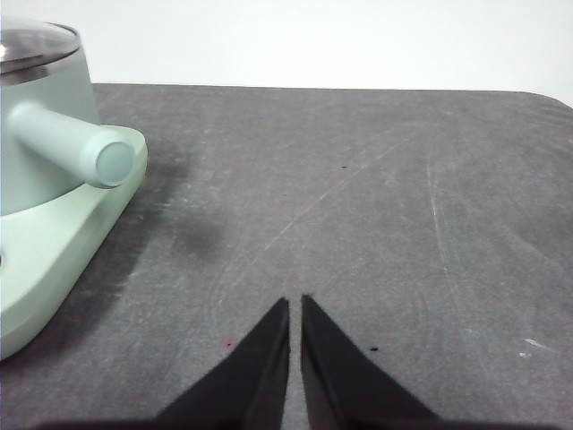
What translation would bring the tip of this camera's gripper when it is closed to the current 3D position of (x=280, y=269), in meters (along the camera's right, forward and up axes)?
(-0.011, 0.192, -0.014)

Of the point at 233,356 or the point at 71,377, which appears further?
the point at 71,377

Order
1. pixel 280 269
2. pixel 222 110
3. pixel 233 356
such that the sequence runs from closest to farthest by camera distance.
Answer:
pixel 233 356, pixel 280 269, pixel 222 110

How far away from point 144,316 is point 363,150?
334 millimetres

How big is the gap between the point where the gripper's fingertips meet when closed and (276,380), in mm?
32

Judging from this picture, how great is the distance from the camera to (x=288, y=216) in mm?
377

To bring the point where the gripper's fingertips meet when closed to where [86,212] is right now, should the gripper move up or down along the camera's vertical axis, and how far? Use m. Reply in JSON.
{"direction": "up", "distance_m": 0.030}

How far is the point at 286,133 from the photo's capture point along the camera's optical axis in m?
0.54

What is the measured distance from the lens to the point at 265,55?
67.8cm

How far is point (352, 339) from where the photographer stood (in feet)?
0.86

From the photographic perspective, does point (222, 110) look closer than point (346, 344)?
No

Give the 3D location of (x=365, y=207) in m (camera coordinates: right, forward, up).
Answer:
(0.071, 0.395, 0.006)

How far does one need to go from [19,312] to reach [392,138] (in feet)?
1.49

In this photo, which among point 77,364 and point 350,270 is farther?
point 350,270

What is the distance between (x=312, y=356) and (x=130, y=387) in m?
0.17

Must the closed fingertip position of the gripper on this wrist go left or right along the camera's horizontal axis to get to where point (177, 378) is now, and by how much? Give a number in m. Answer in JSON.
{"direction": "left", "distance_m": 0.068}

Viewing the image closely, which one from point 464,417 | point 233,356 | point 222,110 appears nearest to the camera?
point 233,356

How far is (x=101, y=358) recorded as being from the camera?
24.3 cm

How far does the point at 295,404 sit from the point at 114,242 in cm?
20.3

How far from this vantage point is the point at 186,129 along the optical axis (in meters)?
0.54

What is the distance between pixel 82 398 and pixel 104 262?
116mm

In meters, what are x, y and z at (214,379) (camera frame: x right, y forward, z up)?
(-0.015, 0.078, -0.032)

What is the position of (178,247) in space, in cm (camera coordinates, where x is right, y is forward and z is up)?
(-9.5, 33.3, -2.8)

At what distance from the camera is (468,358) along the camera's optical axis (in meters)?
0.25

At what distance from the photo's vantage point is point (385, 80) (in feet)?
2.29

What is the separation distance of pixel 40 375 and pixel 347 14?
0.62 m

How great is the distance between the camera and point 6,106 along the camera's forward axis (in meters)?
0.24
